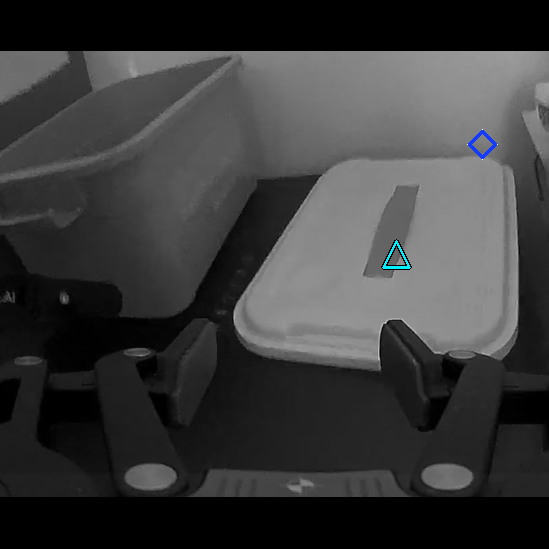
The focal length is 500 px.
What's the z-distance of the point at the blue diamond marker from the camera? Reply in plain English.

I'd estimate 50.9 centimeters.

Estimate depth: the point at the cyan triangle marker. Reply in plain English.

About 38.0 centimeters from the camera.

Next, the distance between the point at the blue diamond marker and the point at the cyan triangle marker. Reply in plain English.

About 22.5 centimeters, straight-line.

